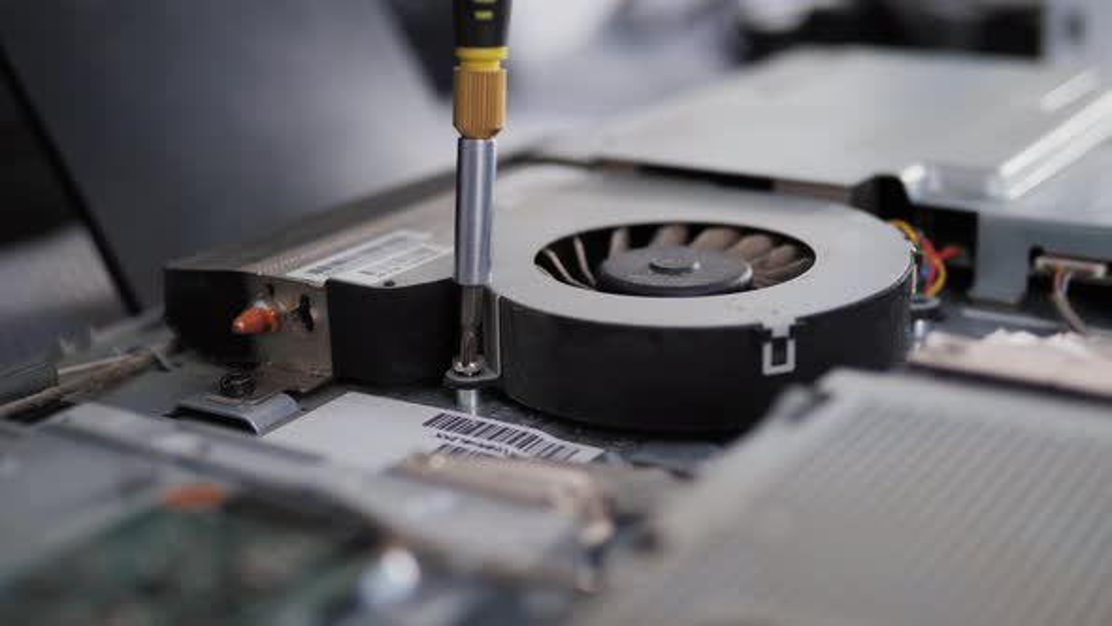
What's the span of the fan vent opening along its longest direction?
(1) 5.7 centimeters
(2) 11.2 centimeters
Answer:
1
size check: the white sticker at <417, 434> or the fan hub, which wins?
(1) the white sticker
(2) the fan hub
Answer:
1
